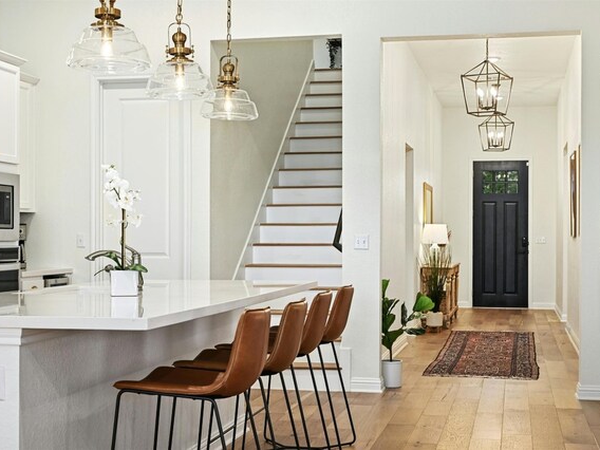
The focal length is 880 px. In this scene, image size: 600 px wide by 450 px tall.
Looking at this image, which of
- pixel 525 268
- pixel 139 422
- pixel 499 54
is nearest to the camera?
pixel 139 422

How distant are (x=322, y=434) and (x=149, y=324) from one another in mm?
2427

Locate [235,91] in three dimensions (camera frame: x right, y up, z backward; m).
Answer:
(-0.36, 0.75, -4.95)

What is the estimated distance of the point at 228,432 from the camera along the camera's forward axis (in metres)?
4.85

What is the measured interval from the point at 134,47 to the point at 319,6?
293cm

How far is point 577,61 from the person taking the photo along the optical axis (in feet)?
28.5

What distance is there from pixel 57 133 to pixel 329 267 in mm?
2449

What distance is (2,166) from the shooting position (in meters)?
6.06

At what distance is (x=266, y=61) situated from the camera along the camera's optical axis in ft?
28.2

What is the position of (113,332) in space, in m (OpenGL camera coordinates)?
(-0.75, -0.43, -3.57)

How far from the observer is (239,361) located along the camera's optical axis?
317 centimetres

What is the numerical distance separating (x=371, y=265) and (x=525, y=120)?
318 inches

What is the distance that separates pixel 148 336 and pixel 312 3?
128 inches

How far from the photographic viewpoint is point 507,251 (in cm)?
1367

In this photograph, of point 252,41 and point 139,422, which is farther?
point 252,41

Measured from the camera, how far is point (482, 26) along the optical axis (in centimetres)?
605

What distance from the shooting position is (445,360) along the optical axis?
7.96m

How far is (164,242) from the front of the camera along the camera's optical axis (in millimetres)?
6451

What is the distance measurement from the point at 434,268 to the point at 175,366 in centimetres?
704

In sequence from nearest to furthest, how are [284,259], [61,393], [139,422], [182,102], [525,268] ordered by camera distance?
[61,393]
[139,422]
[182,102]
[284,259]
[525,268]

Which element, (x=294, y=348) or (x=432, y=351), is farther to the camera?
(x=432, y=351)

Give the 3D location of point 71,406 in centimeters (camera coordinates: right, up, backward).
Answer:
(-84, -67, -326)

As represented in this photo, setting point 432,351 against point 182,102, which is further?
point 432,351
